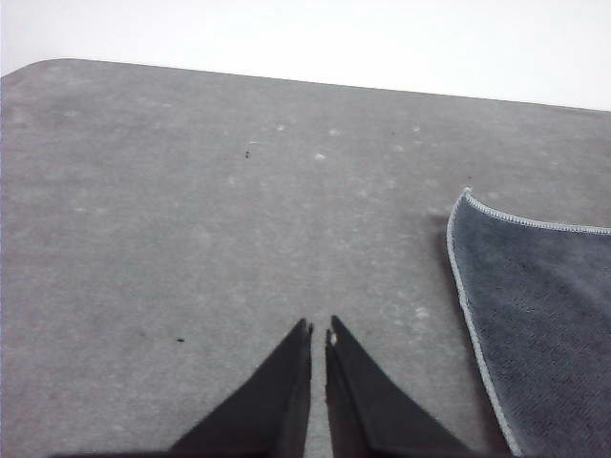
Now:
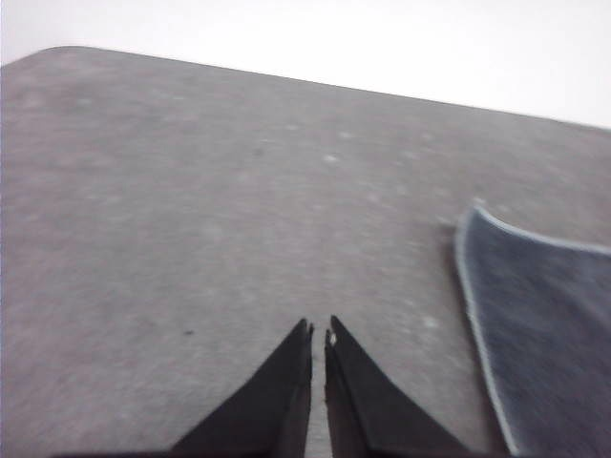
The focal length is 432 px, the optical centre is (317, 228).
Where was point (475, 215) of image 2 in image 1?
[463, 202]
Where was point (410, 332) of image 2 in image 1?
[403, 325]
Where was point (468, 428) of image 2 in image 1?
[461, 413]
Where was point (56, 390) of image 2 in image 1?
[51, 404]
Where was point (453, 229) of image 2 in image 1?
[444, 219]
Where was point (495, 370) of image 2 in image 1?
[488, 357]
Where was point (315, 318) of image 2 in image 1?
[311, 317]
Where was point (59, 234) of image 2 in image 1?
[49, 248]
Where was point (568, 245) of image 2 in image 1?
[559, 228]
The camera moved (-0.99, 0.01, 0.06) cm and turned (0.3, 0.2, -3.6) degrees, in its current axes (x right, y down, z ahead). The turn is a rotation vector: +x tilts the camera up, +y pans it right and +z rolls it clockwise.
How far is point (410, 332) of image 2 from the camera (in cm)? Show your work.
In image 1: (403, 325)
Lens distortion: small
Corrected for the turn = (403, 325) rotated by (-0.3, -0.2, 3.6) degrees = (395, 332)
Disparity in x = 395 − 410 = -15 px
Pixels from centre = 395 − 317 = 78 px
Depth = (focal length × move right − pixels from centre × move ahead) ÷ disparity = (432 × (-0.99) − 78 × 0.06) ÷ (-15) = (-427.68 − 4.68) ÷ (-15) = -432.36 ÷ (-15) = 28.8 cm
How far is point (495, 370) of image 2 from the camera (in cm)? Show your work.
In image 1: (488, 357)
Lens distortion: small
Corrected for the turn = (488, 357) rotated by (-0.3, -0.2, 3.6) degrees = (478, 370)
Disparity in x = 478 − 495 = -17 px
Pixels from centre = 478 − 317 = 161 px
Depth = (focal length × move right − pixels from centre × move ahead) ÷ disparity = (432 × (-0.99) − 161 × 0.06) ÷ (-17) = (-427.68 − 9.66) ÷ (-17) = -437.34 ÷ (-17) = 25.7 cm
